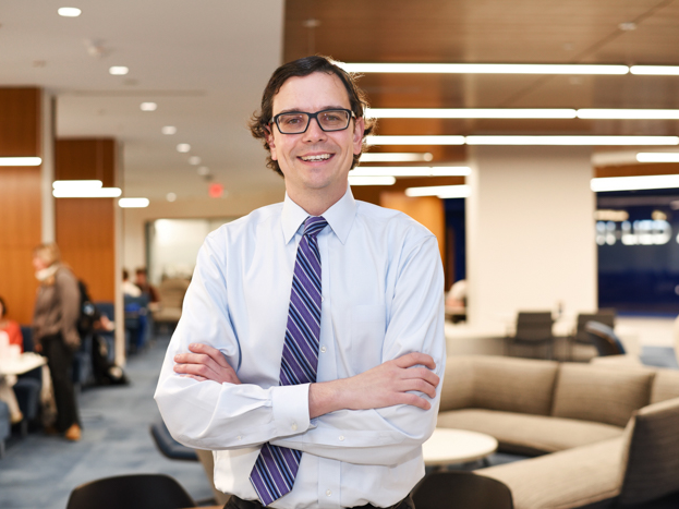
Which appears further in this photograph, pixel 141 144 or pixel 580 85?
pixel 141 144

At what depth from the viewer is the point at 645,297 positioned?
19015 millimetres

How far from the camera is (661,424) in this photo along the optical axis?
3760 mm

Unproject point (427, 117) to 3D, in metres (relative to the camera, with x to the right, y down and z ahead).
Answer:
(1.11, -1.73, 8.59)

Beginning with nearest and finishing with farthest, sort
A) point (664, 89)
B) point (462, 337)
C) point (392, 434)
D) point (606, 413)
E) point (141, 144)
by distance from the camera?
point (392, 434)
point (606, 413)
point (664, 89)
point (462, 337)
point (141, 144)

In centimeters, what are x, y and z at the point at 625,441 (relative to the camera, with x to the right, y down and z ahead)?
(159, 105, 380)

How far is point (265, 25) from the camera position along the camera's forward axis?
551 centimetres

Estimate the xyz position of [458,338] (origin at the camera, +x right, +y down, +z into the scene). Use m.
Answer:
(1.72, 1.21, 9.84)

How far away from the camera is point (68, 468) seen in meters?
5.69

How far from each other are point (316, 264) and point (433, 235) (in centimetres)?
29

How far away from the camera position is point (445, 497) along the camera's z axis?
99.0 inches

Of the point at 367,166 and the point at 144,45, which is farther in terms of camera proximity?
the point at 367,166

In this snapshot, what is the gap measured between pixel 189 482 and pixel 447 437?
208 cm

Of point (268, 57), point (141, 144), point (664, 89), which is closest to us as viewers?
point (268, 57)

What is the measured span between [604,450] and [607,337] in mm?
2977

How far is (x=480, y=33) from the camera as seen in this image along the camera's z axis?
18.6ft

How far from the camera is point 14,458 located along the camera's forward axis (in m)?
6.01

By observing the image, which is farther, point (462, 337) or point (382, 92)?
point (462, 337)

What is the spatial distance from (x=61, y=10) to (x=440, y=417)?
434 centimetres

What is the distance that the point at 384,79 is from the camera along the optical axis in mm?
7001

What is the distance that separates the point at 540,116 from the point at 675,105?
2421 millimetres

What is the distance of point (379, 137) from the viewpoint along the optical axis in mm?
9231

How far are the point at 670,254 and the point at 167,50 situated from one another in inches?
646
